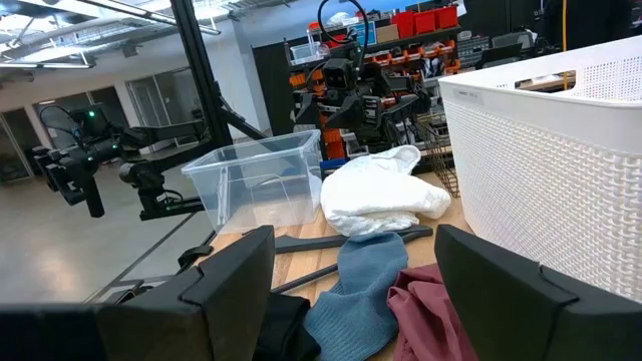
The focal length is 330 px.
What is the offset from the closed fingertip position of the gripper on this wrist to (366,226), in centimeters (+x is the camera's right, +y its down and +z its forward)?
(5.6, 4.7, 38.4)

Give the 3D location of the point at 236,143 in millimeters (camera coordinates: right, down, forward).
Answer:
(-205, -93, 771)

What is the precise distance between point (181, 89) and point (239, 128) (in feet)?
18.27

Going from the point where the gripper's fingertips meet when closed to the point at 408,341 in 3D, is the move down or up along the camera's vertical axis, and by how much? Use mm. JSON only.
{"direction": "down", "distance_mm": 114}

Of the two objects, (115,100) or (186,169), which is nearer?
(186,169)

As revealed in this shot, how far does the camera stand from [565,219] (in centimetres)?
21.7

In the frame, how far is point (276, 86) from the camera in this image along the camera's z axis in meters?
5.06

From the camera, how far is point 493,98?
11.16 inches

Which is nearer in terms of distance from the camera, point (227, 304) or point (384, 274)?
point (227, 304)

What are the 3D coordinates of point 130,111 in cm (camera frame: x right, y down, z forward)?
(-338.2, -125.7, 566.4)

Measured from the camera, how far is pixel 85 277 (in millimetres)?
2488

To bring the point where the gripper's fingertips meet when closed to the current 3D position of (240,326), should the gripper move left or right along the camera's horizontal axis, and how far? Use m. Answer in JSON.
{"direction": "left", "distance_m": 0.030}

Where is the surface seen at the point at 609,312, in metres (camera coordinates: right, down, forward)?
(0.047, 0.021, 0.052)

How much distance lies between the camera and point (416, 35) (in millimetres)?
2267

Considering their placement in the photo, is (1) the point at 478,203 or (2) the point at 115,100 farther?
(2) the point at 115,100

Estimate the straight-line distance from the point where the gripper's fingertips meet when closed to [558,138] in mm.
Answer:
171

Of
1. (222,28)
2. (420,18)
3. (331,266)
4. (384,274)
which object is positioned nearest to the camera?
(384,274)

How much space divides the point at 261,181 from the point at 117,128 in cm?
46.6

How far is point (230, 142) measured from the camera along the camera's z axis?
775 millimetres

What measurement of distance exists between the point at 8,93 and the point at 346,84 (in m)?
6.55

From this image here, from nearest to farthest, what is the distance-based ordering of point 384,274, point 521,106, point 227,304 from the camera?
1. point 227,304
2. point 521,106
3. point 384,274

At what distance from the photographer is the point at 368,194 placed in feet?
1.73

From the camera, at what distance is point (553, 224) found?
9.26 inches

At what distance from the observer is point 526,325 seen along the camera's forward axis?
6.6cm

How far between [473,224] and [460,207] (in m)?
0.10

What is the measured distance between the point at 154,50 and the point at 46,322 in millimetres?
6534

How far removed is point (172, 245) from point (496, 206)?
3.06m
